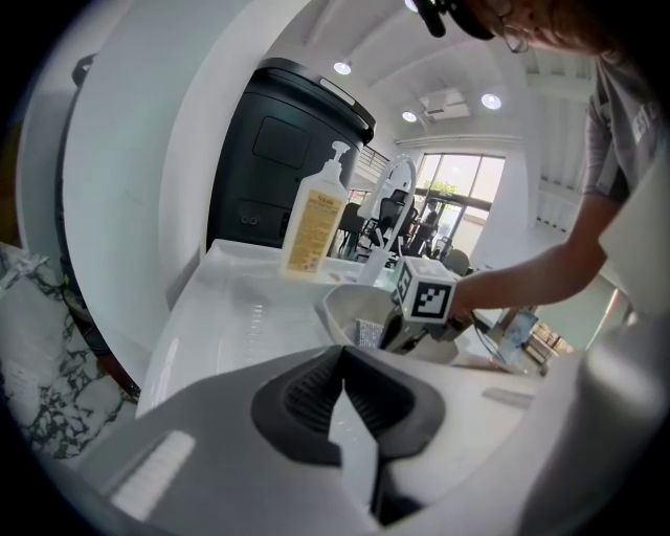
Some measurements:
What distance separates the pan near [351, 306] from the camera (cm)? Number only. 43.0
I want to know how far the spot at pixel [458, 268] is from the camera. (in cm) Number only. 186.1
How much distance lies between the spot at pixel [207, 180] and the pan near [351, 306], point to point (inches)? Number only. 18.6
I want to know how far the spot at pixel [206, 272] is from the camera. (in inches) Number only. 9.2
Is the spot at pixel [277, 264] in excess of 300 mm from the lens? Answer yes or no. yes
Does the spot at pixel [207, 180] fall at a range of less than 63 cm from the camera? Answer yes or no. yes
